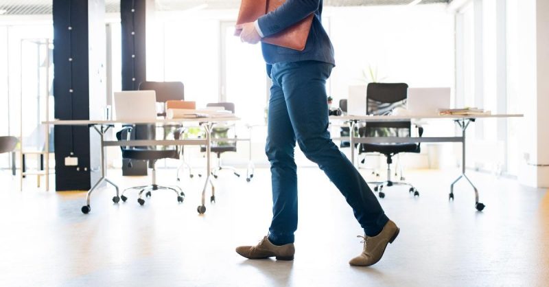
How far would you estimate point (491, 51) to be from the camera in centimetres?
738

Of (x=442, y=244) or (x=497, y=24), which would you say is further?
(x=497, y=24)

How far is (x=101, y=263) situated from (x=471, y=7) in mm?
7525

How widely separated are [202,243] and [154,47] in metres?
4.95

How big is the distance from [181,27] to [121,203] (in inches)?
212

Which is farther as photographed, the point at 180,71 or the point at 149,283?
the point at 180,71

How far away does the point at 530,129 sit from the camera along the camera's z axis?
5.32 metres

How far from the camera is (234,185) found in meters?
5.68

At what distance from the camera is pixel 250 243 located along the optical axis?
254cm

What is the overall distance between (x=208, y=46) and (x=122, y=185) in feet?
12.8

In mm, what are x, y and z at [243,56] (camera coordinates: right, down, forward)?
(-554, -1541, 8789)

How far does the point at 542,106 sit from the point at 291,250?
4.16 m

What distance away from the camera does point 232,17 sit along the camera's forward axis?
8.68m

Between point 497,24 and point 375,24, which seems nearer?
point 497,24

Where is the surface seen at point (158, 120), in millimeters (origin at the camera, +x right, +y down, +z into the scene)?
(-814, -161, 3467)

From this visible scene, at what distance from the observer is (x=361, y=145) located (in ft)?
15.4

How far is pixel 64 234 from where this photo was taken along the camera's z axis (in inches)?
111

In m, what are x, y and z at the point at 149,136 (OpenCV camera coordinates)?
(-1.69, -0.10, 6.66)

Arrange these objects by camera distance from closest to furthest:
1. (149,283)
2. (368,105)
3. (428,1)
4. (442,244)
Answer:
(149,283), (442,244), (368,105), (428,1)

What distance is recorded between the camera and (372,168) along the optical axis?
6992 mm

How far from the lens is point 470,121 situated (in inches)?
157

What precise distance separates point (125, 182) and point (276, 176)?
4.38 metres

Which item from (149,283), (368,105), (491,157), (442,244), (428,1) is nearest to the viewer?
(149,283)
